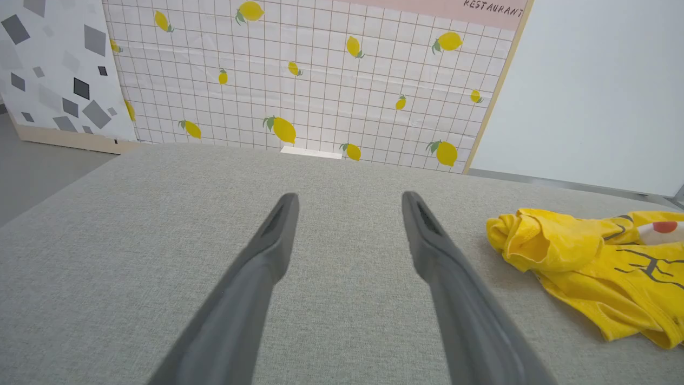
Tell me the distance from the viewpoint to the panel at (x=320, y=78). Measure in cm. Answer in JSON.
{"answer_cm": 82.6}
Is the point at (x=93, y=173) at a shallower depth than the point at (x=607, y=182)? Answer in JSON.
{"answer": true}
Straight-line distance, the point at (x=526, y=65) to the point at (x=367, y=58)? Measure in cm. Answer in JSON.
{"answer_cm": 61.9}
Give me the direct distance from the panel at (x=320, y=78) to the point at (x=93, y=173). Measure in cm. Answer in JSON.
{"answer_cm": 64.5}
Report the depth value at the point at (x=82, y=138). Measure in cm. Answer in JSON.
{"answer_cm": 98.8}
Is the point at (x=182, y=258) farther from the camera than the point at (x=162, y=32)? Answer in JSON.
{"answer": false}
